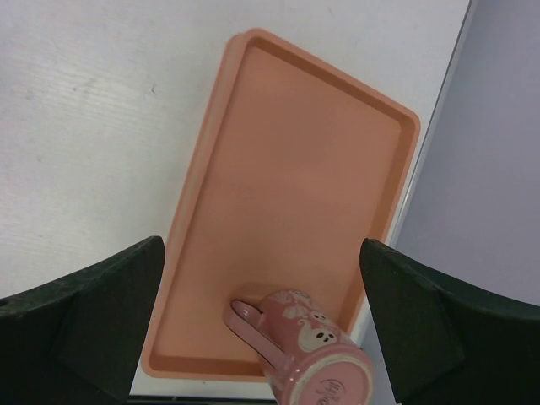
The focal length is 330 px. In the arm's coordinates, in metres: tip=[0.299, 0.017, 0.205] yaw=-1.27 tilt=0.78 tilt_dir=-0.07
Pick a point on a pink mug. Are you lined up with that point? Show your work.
Pink mug: at (314, 366)
Where the gripper would land if lowered vertically: (200, 192)
Offset right in the image: about 0.068 m
Offset up in the image: about -0.126 m
Image right, in the arm's axes = (cos(yaw), sin(yaw)) = (cos(-1.27), sin(-1.27)) = (0.296, -0.955)
Image up, in the arm's axes = (-sin(yaw), cos(yaw)) = (0.955, 0.296)
Move = offset right * image right + offset up * image up = 0.068 * (0.296, -0.955) + (-0.126) * (0.955, 0.296) = (-0.100, -0.102) m
Target = tip + move = (0.299, 0.017) + (-0.100, -0.102) = (0.199, -0.085) m
Length of the move = sqrt((-0.100)^2 + (-0.102)^2) = 0.143 m
Lined up (within 0.02 m)? 0.143 >= 0.02, so no
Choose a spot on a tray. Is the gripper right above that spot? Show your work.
Tray: at (300, 160)
Where the gripper would land if lowered vertically: (200, 192)
Offset right in the image: about 0.108 m
Offset up in the image: about 0.029 m
Image right, in the arm's axes = (cos(yaw), sin(yaw)) = (cos(-1.27), sin(-1.27)) = (0.296, -0.955)
Image up, in the arm's axes = (-sin(yaw), cos(yaw)) = (0.955, 0.296)
Move = offset right * image right + offset up * image up = 0.108 * (0.296, -0.955) + 0.029 * (0.955, 0.296) = (0.060, -0.095) m
Target = tip + move = (0.299, 0.017) + (0.060, -0.095) = (0.359, -0.078) m
Length of the move = sqrt(0.060^2 + (-0.095)^2) = 0.112 m
Lined up (within 0.02 m)? 0.112 >= 0.02, so no
